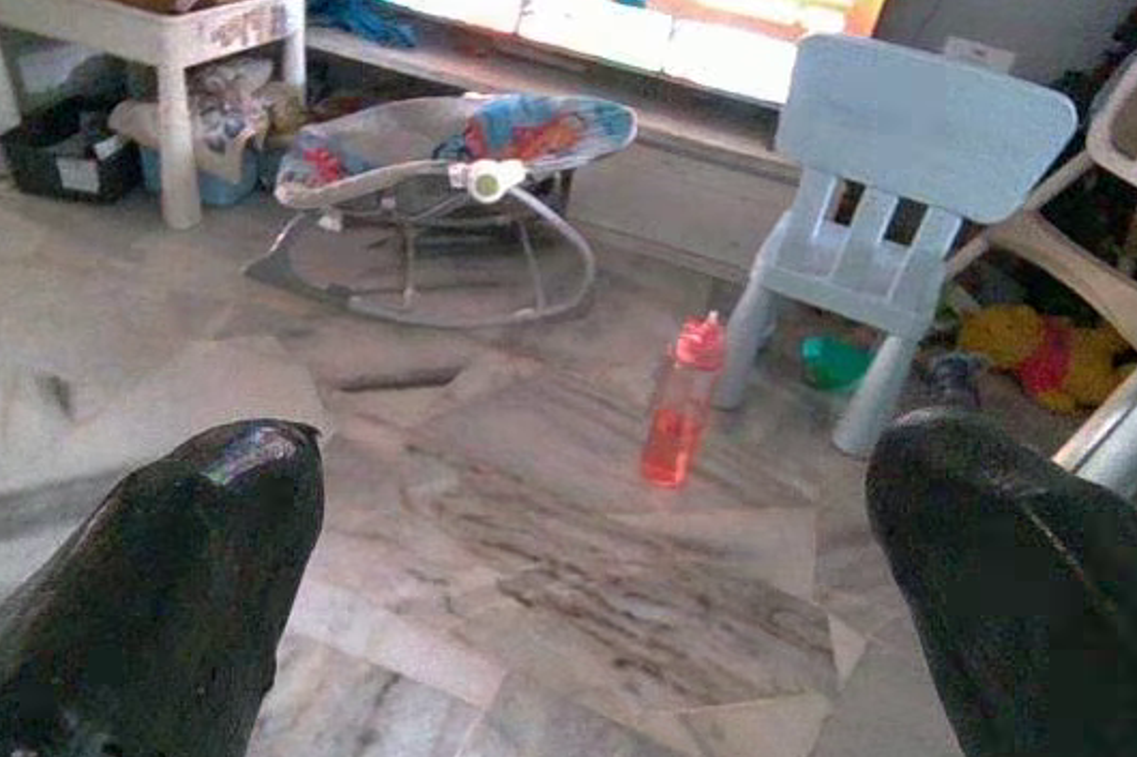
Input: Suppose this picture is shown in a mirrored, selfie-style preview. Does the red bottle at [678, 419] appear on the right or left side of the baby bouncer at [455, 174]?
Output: Left.
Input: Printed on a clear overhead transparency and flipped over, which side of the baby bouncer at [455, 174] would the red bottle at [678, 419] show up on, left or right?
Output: Left.
